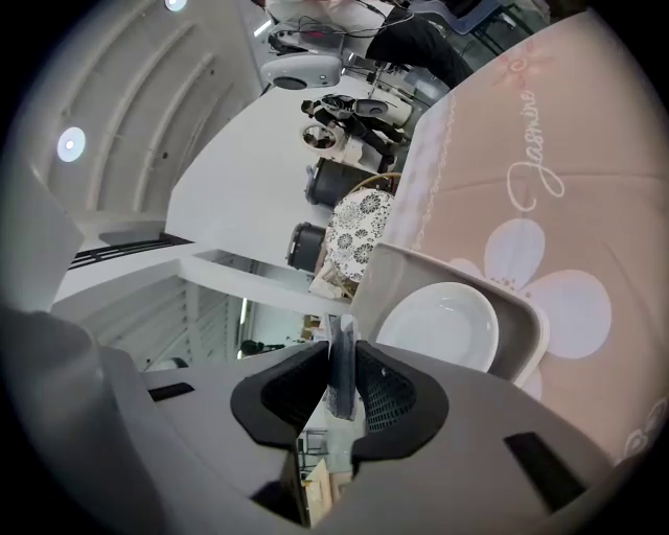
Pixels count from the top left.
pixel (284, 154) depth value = 2.0 metres.
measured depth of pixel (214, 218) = 2.0 metres.
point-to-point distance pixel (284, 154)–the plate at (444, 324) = 2.7 metres.
